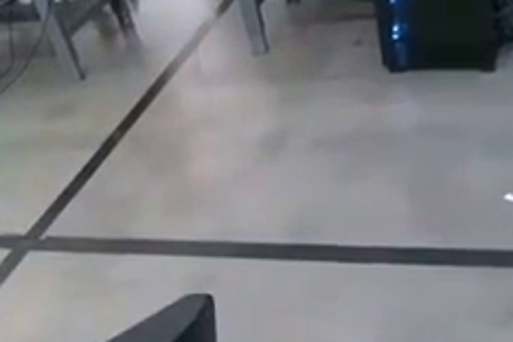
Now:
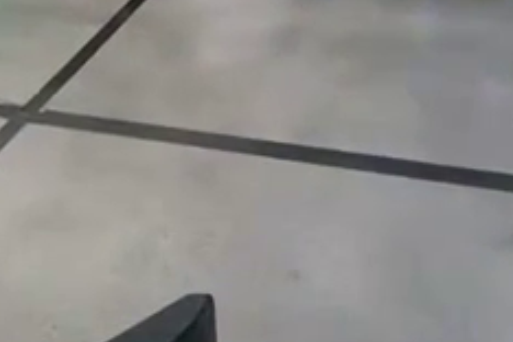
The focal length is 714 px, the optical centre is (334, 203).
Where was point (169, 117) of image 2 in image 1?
[167, 230]
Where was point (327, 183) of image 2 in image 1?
[326, 278]
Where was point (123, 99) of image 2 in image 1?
[121, 218]
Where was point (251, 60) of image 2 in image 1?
[241, 167]
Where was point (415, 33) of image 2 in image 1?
[397, 124]
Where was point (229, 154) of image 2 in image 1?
[227, 260]
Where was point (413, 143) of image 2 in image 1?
[405, 230]
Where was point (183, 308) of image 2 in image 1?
on the gripper
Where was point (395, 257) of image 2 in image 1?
out of view
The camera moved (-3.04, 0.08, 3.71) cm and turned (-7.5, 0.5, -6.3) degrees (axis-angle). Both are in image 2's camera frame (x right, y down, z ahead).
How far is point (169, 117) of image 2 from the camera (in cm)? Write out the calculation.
In image 1: (167, 230)
Lens distortion: small
With the camera's turn undone = (167, 230) rotated by (7.5, -0.5, 6.3) degrees = (163, 117)
Parallax in x = 163 - 169 = -6 px, too small to triangulate
Estimated depth ≈ 233.8 cm
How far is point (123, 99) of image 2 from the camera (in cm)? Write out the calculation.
In image 1: (121, 218)
Lens distortion: small
With the camera's turn undone = (121, 218) rotated by (7.5, -0.5, 6.3) degrees = (117, 100)
Parallax in x = 117 - 123 = -6 px, too small to triangulate
Estimated depth ≈ 243.3 cm
